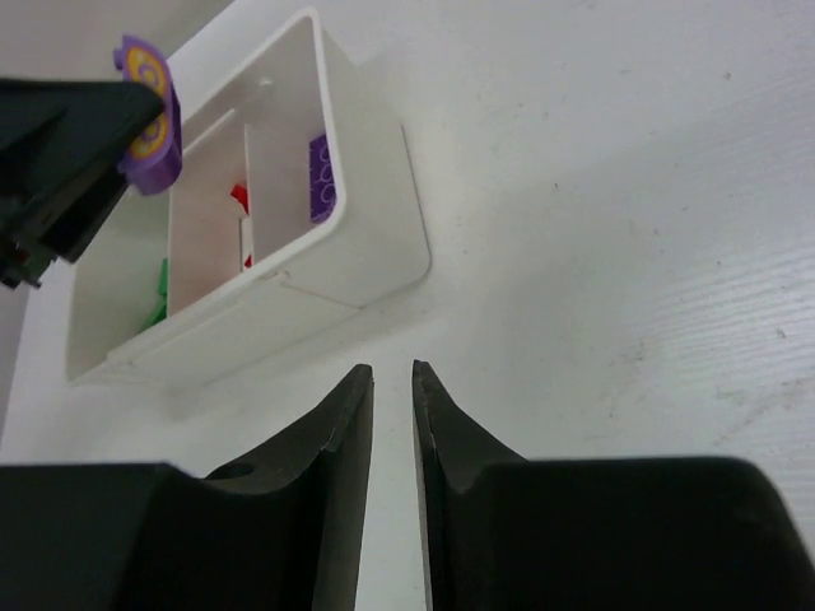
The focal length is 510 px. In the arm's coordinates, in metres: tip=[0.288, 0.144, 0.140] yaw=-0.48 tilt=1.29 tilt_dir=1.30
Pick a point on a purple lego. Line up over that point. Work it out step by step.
Purple lego: at (150, 164)
Going straight down, the gripper lands at: (546, 417)
Error right in the picture ≈ -0.108 m
Error up in the picture ≈ 0.102 m
Picture right, in the arm's axes = (cos(yaw), sin(yaw)) = (cos(-0.48), sin(-0.48)) = (0.887, -0.462)
Picture up, in the arm's axes = (-sin(yaw), cos(yaw)) = (0.462, 0.887)
Move = error right × picture right + error up × picture up = -0.108 × (0.887, -0.462) + 0.102 × (0.462, 0.887) = (-0.049, 0.140) m
Target = tip + move = (0.288, 0.144) + (-0.049, 0.140) = (0.239, 0.284) m
Distance to move = √((-0.049)² + 0.140²) = 0.148 m
Already lined up (within 0.02 m)? 0.148 ≥ 0.02, so no
